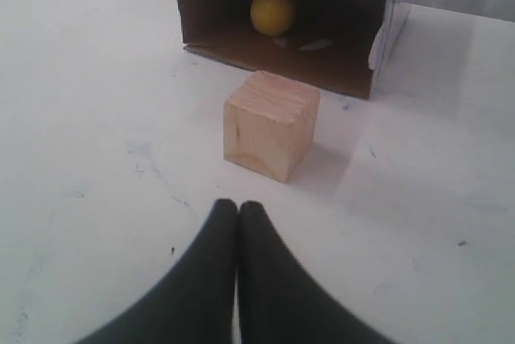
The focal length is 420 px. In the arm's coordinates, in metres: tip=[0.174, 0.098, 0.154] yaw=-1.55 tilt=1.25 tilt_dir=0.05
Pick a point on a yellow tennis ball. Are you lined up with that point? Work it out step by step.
Yellow tennis ball: pixel (272, 8)
Spot straight below the gripper: below the picture
Offset right in the picture ≈ 0.038 m
Offset up in the picture ≈ 0.417 m
Picture right, in the arm's axes = (cos(yaw), sin(yaw)) = (cos(-1.55), sin(-1.55)) = (0.021, -1.000)
Picture up, in the arm's axes = (-sin(yaw), cos(yaw)) = (1.000, 0.021)
Move = offset right × picture right + offset up × picture up = 0.038 × (0.021, -1.000) + 0.417 × (1.000, 0.021) = (0.418, -0.029) m
Target = tip + move = (0.174, 0.098) + (0.418, -0.029) = (0.592, 0.069) m
Distance to move = √(0.418² + (-0.029)²) = 0.419 m
Lined up (within 0.02 m)? 0.419 ≥ 0.02, so no
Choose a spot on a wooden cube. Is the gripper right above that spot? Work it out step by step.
Wooden cube: pixel (270, 114)
Spot straight below the gripper: below the picture
Offset right in the picture ≈ 0.021 m
Offset up in the picture ≈ 0.180 m
Picture right, in the arm's axes = (cos(yaw), sin(yaw)) = (cos(-1.55), sin(-1.55)) = (0.021, -1.000)
Picture up, in the arm's axes = (-sin(yaw), cos(yaw)) = (1.000, 0.021)
Move = offset right × picture right + offset up × picture up = 0.021 × (0.021, -1.000) + 0.180 × (1.000, 0.021) = (0.180, -0.017) m
Target = tip + move = (0.174, 0.098) + (0.180, -0.017) = (0.354, 0.081) m
Distance to move = √(0.180² + (-0.017)²) = 0.181 m
Lined up (within 0.02 m)? 0.181 ≥ 0.02, so no
